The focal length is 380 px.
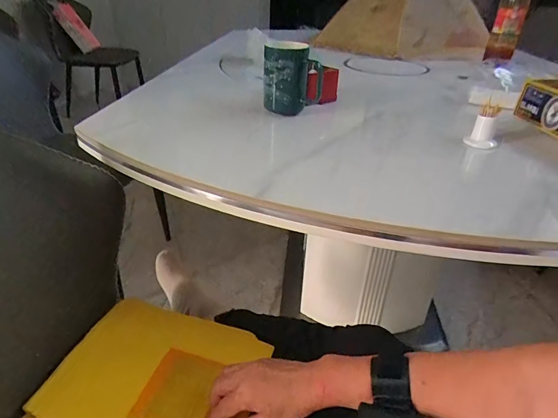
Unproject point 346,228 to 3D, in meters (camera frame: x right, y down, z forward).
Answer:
(0.076, 0.022, 0.431)

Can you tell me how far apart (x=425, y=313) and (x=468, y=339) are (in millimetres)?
211

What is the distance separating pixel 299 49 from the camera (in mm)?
682

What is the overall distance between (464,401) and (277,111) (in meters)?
0.548

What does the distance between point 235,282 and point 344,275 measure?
49.3 cm

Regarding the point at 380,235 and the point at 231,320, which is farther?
the point at 231,320

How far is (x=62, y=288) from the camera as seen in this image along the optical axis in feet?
1.921

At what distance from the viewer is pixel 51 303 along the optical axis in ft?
1.916

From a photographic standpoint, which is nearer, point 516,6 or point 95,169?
point 95,169

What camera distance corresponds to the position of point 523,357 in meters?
0.325

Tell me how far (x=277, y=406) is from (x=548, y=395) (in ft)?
0.795

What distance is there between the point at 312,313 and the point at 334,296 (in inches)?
4.14

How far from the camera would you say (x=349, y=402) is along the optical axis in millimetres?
387

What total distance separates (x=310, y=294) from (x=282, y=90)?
0.780 metres

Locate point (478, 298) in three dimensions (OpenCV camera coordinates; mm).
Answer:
(712, 320, 1369)

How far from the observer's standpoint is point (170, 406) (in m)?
0.465

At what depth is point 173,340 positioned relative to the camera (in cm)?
53.1

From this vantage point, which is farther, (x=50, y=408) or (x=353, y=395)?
(x=50, y=408)

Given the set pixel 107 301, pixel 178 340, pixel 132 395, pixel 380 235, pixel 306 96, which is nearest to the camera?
pixel 380 235

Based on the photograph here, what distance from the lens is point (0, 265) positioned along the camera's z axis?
54.7cm

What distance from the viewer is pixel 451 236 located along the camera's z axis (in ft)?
1.338

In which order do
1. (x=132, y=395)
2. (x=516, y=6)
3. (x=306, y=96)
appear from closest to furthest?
(x=132, y=395), (x=306, y=96), (x=516, y=6)

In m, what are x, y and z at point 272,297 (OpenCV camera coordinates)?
(-0.024, 0.345, 1.497)
